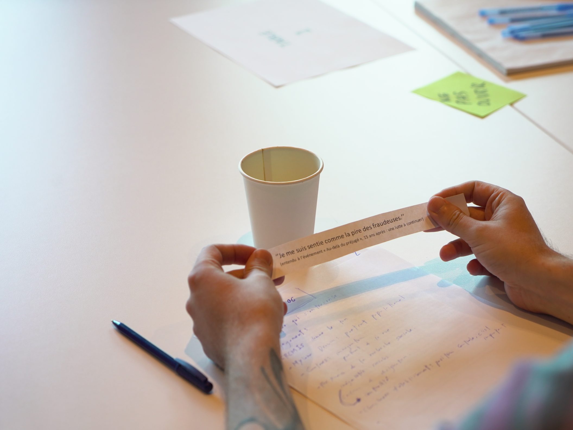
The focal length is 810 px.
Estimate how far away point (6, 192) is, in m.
0.707
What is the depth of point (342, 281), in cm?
62.8
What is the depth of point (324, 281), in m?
0.628
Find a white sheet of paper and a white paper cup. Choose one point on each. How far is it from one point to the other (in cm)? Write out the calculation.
White sheet of paper: at (354, 236), depth ≈ 62.3 cm
White paper cup: at (281, 193), depth ≈ 59.1 cm
Gap across the image ≈ 6.3 cm
Depth gap = 62.3 - 59.1 = 3.2 cm
Distance = √(gap across the image² + depth gap²) = √(6.3² + 3.2²) = 7.1 cm
